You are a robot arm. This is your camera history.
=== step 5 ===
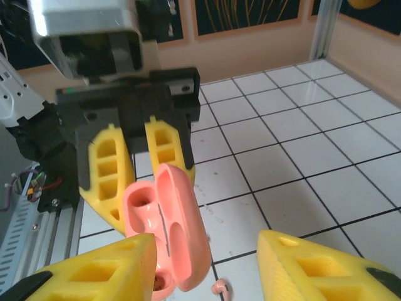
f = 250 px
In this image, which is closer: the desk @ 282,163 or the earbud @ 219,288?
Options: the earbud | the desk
the earbud
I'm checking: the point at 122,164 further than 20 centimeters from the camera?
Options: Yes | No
No
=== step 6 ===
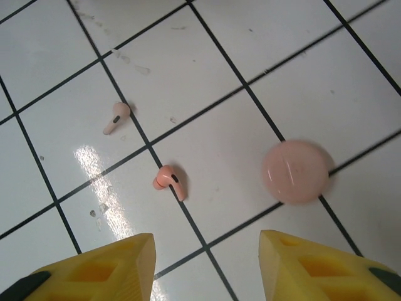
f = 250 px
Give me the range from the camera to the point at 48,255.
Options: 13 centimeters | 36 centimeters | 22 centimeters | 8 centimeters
22 centimeters
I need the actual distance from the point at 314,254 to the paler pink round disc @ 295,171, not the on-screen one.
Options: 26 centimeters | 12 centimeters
12 centimeters
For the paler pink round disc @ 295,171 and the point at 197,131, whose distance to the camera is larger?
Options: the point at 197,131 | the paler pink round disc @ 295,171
the point at 197,131
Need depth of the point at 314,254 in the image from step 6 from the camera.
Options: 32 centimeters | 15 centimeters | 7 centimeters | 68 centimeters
7 centimeters
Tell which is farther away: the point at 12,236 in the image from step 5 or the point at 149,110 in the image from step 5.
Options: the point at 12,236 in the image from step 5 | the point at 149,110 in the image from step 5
the point at 12,236 in the image from step 5
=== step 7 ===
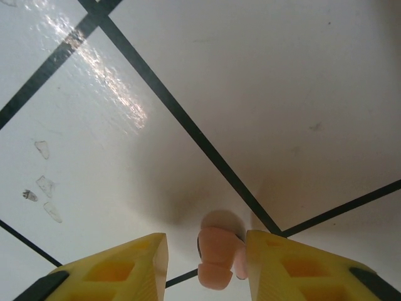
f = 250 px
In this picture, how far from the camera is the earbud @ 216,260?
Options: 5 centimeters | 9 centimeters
9 centimeters
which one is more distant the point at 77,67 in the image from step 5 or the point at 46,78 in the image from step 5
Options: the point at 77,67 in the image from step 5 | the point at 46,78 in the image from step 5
the point at 46,78 in the image from step 5
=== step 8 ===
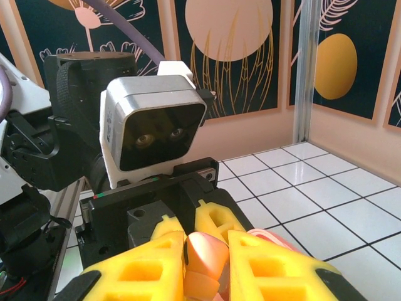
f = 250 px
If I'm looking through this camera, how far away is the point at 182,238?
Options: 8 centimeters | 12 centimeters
8 centimeters
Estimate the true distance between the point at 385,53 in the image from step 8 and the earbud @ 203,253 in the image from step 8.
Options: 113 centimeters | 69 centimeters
69 centimeters
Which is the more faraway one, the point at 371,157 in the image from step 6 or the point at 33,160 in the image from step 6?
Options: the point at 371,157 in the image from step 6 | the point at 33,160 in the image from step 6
the point at 33,160 in the image from step 6
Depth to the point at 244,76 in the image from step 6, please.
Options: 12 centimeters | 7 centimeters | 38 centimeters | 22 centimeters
22 centimeters
